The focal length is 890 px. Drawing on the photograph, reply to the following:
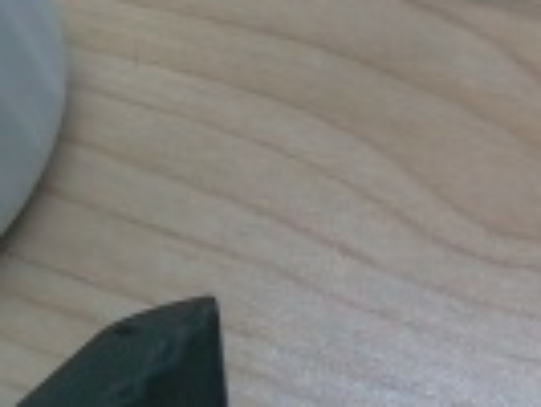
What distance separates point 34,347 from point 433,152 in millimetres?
58

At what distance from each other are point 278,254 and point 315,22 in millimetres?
42

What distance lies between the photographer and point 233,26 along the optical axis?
0.485 ft

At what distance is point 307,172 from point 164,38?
0.118 feet

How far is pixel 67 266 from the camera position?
12.8 cm

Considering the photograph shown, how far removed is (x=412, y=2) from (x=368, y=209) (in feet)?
0.131

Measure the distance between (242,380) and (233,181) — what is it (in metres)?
0.031

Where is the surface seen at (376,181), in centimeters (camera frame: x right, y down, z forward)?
(1.5, -0.3, 12.5)

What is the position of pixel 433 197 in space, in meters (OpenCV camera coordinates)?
(0.022, -0.001, 0.121)

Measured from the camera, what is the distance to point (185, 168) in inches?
5.25

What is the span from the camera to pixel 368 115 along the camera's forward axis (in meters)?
0.132

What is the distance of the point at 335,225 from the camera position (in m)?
0.122

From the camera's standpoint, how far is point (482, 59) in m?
0.134

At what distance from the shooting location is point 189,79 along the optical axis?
14.3 centimetres

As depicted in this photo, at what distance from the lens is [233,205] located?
12.8cm

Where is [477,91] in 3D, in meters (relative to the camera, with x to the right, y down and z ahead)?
(0.031, -0.017, 0.130)

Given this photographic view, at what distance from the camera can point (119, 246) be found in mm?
128
